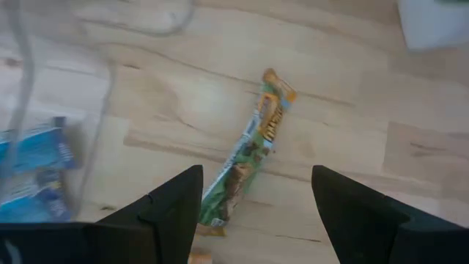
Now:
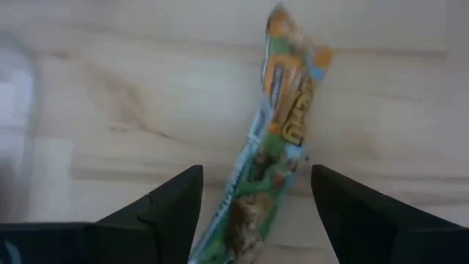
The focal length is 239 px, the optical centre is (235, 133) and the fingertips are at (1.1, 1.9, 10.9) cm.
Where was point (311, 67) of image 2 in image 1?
[282, 100]
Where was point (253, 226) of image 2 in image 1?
[241, 180]
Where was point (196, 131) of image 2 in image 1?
[210, 125]
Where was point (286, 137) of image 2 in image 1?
[264, 136]
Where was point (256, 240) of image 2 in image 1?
[241, 191]
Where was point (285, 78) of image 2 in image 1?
[269, 106]
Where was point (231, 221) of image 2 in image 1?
[230, 176]
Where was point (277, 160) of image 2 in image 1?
[258, 147]
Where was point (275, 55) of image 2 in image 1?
[265, 92]
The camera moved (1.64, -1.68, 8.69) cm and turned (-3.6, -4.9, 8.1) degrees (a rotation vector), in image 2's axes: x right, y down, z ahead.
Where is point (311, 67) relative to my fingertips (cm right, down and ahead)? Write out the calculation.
In image 1: (282, 100)
Lens distortion: small
Corrected for the turn = (282, 100) rotated by (3.6, 4.9, -8.1) degrees = (298, 76)
Disparity in x = 298 - 311 = -13 px
Pixels from centre = 298 - 235 = 63 px
Depth = (focal length · move right - pixels from centre · move ahead) / disparity = (239 · 1.64 - 63 · 8.69) / (-13) = (391.96 - 547.47) / (-13) = -155.51 / (-13) = 12.0 cm
Right of the camera = (x - centre x) · depth / focal length = (311 - 235) · 12.0 / 239 = 3.8 cm
Down from the camera = (y - centre y) · depth / focal length = (67 - 133) · 12.0 / 239 = -3.3 cm
From the fingertips = (right, down, depth) - fingertips = (3.8, -3.3, 12.0) - (1.1, 1.9, 10.9) = (2.7, -5.2, 1.1) cm
Between the fingers? no
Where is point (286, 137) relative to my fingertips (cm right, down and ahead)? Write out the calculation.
In image 1: (264, 136)
Lens distortion: small
Corrected for the turn = (264, 136) rotated by (3.6, 4.9, -8.1) degrees = (284, 115)
Disparity in y = 115 - 137 = -22 px
Pixels from centre = 115 - 133 = -18 px
Depth = (focal length · move down - pixels from centre · move ahead) / disparity = (239 · (-1.68) - (-18) · 8.69) / (-22) = (-401.52 - (-156.42)) / (-22) = -245.1 / (-22) = 11.1 cm
Right of the camera = (x - centre x) · depth / focal length = (286 - 235) · 11.1 / 239 = 2.4 cm
Down from the camera = (y - centre y) · depth / focal length = (137 - 133) · 11.1 / 239 = 0.2 cm
From the fingertips = (right, down, depth) - fingertips = (2.4, 0.2, 11.1) - (1.1, 1.9, 10.9) = (1.3, -1.7, 0.2) cm
Between the fingers? maybe
